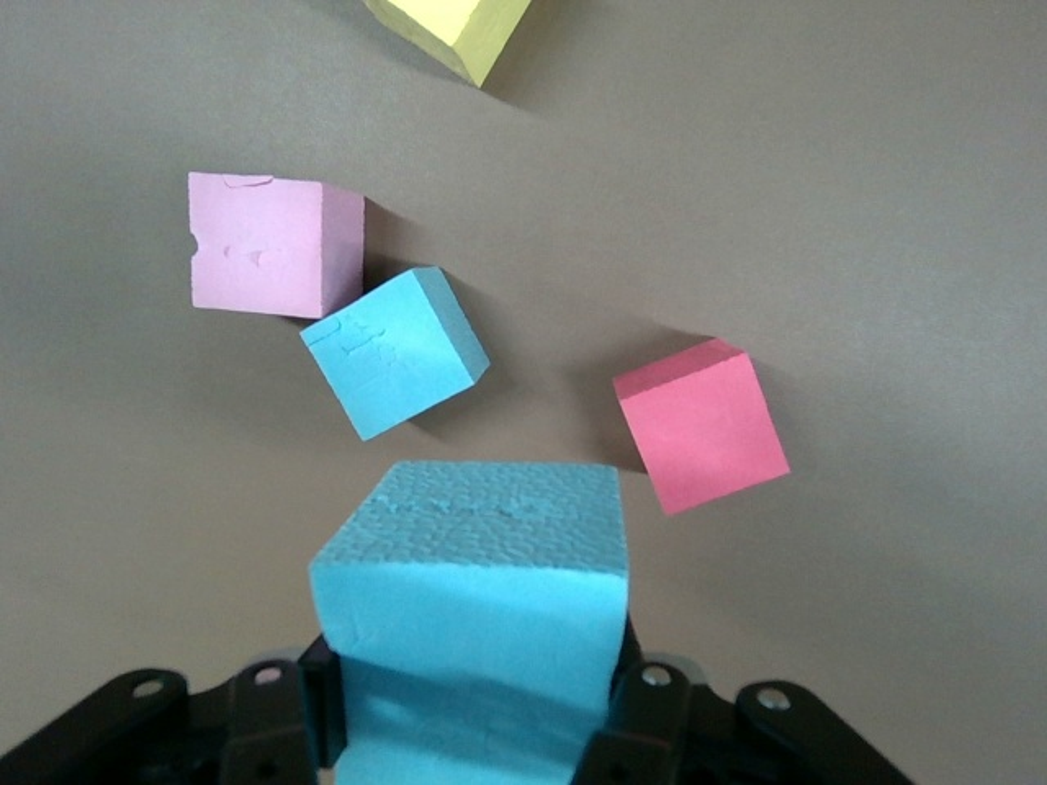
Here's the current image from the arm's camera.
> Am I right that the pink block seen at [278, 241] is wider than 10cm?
nope
